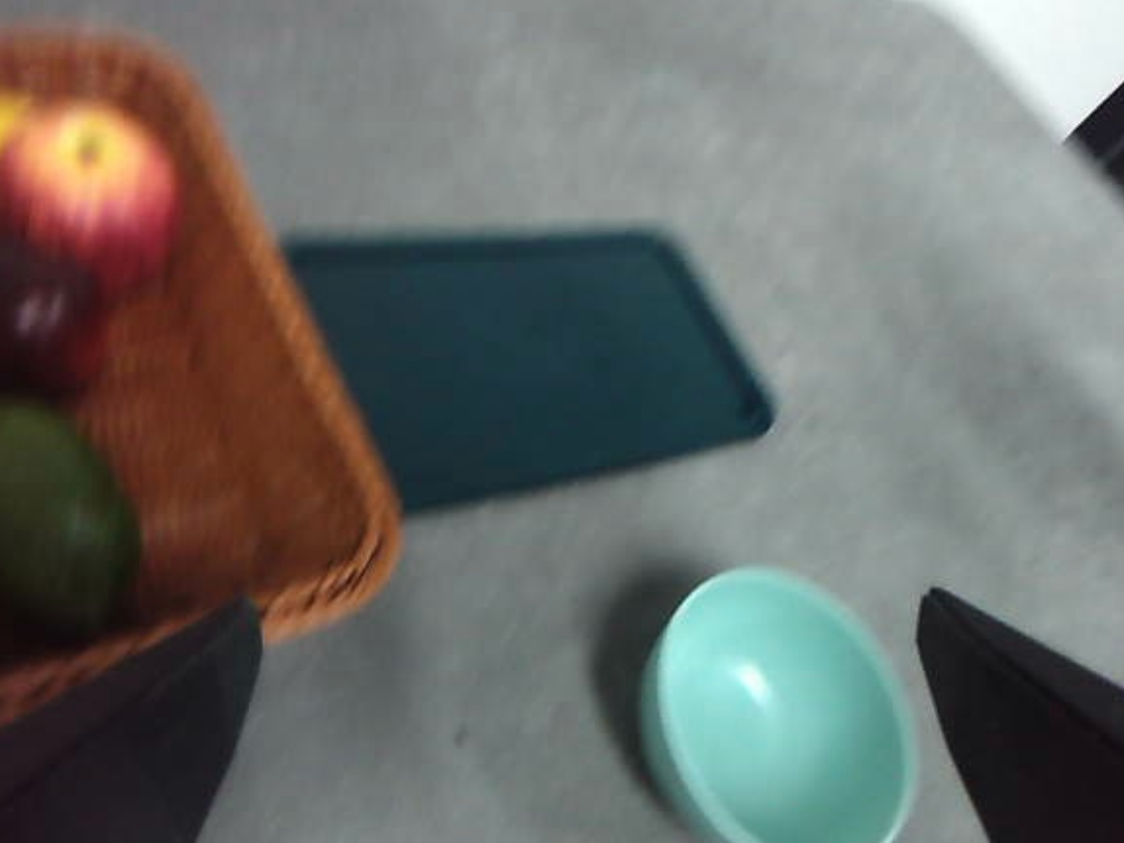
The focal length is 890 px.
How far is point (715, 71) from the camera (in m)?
0.759
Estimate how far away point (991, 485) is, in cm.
59.7
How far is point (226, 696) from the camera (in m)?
0.112
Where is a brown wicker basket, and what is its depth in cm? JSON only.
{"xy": [218, 412], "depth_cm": 37.9}
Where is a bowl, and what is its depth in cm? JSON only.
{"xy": [777, 728], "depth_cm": 41.0}
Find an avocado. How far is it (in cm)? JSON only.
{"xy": [44, 520], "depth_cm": 28.0}
